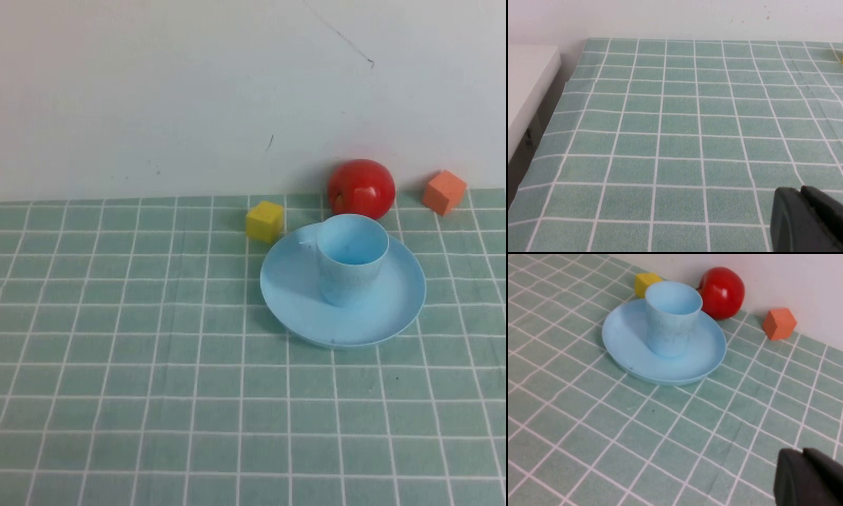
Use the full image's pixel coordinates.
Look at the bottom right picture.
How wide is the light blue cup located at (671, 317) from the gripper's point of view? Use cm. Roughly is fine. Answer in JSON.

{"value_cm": 7}

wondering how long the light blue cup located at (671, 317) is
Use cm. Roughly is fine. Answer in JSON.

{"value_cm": 11}

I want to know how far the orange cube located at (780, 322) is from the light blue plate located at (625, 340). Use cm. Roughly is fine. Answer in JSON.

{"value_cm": 25}

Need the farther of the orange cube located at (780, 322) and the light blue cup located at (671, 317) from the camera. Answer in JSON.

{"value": "orange cube"}

